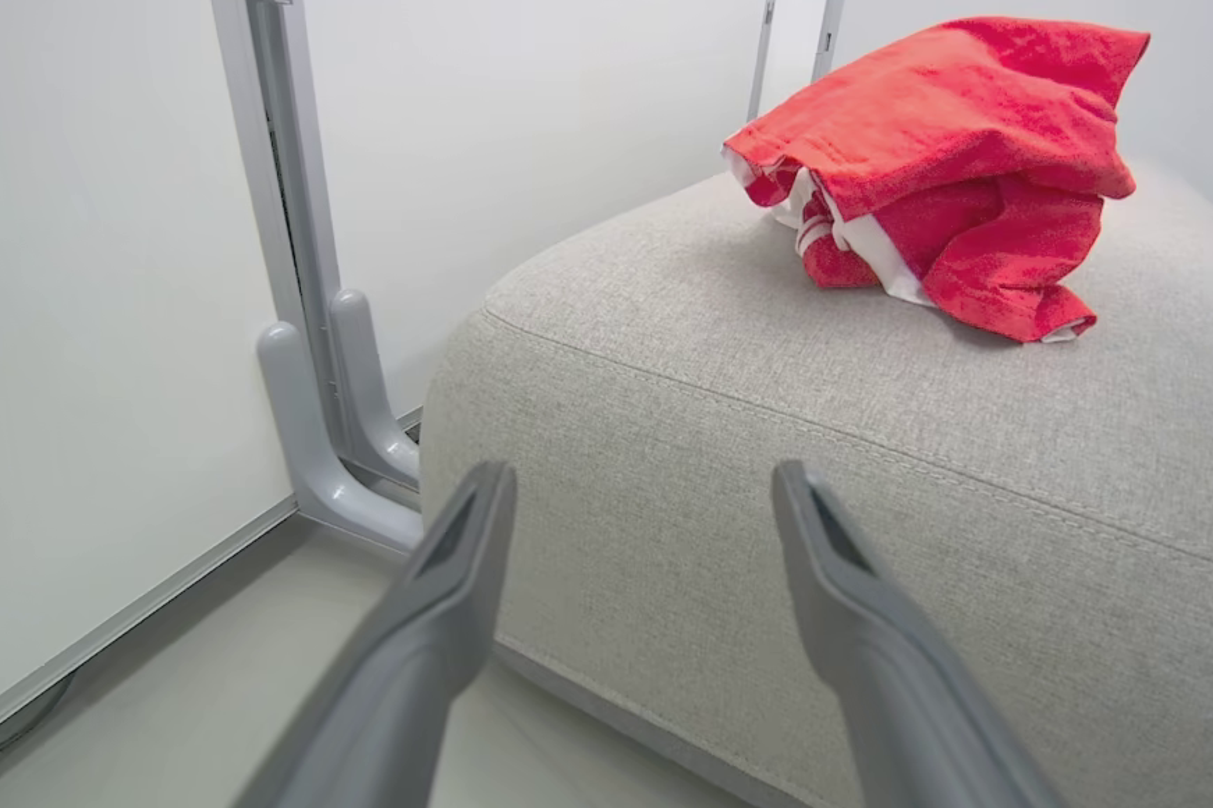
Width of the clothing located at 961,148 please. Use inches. Around 8.0 inches, I'd say.
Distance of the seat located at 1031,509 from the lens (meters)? Its depth is about 0.278 meters.
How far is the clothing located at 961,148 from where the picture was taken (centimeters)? The depth is 30.9 centimeters.
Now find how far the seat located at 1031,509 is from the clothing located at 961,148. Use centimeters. Looks like 16.4 centimeters.
